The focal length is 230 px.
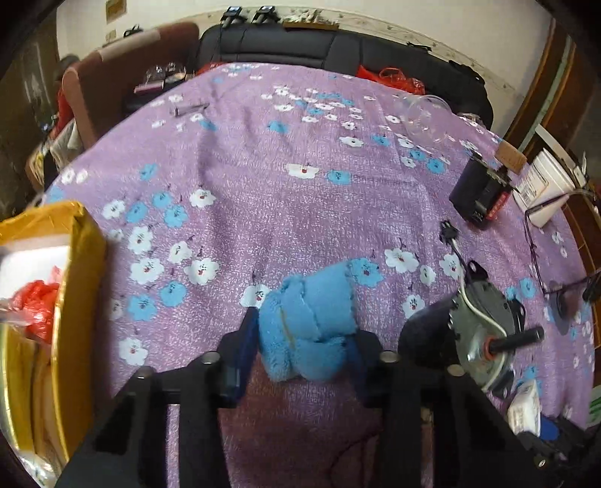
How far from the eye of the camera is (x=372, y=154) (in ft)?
0.75

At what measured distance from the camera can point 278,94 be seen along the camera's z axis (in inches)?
11.76

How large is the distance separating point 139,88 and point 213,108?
111.8 cm

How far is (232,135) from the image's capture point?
21.9cm

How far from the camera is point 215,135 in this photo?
0.22 metres

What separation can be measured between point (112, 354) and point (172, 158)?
181 millimetres

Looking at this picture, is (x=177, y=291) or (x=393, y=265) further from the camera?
(x=393, y=265)

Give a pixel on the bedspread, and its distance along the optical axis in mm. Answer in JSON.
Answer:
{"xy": [263, 210], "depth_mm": 169}

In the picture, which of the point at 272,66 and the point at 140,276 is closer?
the point at 140,276

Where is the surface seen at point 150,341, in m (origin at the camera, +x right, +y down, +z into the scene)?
(-0.090, 0.054, 0.110)

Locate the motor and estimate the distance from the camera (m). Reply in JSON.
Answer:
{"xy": [473, 330], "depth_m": 0.079}

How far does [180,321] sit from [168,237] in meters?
0.06

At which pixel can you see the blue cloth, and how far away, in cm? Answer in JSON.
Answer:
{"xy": [312, 323], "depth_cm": 9.4}

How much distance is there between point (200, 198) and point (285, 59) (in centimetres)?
126.0

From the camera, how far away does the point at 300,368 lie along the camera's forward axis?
9.3 cm

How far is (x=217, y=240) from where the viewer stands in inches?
5.90

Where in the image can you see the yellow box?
[75,300]

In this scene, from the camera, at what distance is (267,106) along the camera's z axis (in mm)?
269

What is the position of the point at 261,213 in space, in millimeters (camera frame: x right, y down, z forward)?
(-28, -29, 167)

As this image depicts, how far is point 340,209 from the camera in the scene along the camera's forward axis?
0.584ft

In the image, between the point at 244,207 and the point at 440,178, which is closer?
the point at 244,207
